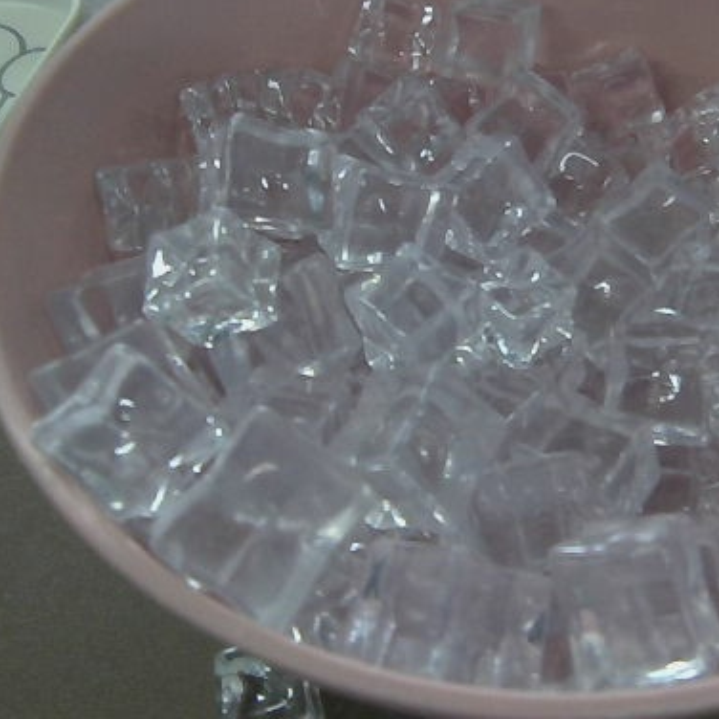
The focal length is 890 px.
Jaw opening for the ice located at (211, 270)? A rough figure will do.
About 24 millimetres

